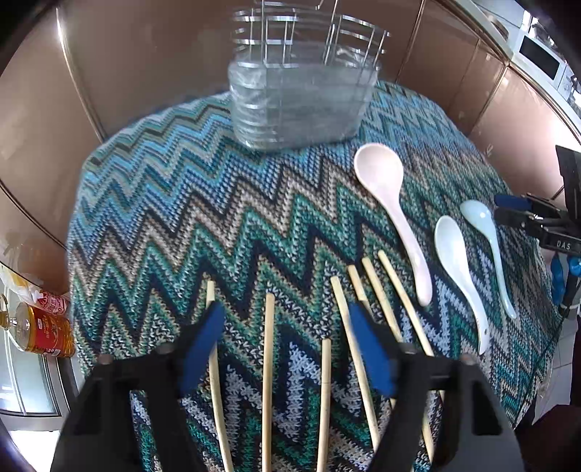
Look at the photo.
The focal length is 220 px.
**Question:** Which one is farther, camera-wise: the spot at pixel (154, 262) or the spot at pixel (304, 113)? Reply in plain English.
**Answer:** For the spot at pixel (154, 262) versus the spot at pixel (304, 113), the deeper object is the spot at pixel (304, 113).

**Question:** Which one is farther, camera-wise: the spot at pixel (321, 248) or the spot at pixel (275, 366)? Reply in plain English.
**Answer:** For the spot at pixel (321, 248) versus the spot at pixel (275, 366), the deeper object is the spot at pixel (321, 248).

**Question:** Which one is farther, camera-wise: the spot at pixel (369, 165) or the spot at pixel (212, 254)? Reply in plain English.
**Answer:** For the spot at pixel (369, 165) versus the spot at pixel (212, 254), the deeper object is the spot at pixel (369, 165).

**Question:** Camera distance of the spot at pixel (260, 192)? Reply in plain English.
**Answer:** Measured from the camera, the spot at pixel (260, 192) is 180 millimeters away.

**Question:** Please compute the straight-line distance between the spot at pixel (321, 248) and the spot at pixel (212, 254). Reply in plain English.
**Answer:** Straight-line distance, the spot at pixel (321, 248) to the spot at pixel (212, 254): 79 millimeters.

